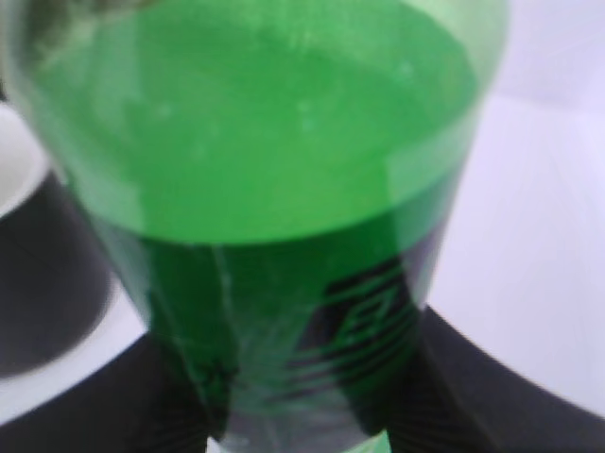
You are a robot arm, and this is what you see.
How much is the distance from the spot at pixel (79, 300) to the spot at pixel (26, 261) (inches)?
Approximately 1.7 inches
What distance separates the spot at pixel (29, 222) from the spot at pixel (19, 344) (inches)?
Approximately 2.6 inches
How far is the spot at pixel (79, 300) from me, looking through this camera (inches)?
Approximately 8.0 inches
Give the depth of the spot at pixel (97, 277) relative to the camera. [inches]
Approximately 8.4 inches
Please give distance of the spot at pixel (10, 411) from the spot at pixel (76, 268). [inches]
Approximately 2.5 inches
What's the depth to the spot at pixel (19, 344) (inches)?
Approximately 7.5 inches
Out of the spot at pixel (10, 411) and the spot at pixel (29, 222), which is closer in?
The spot at pixel (29, 222)
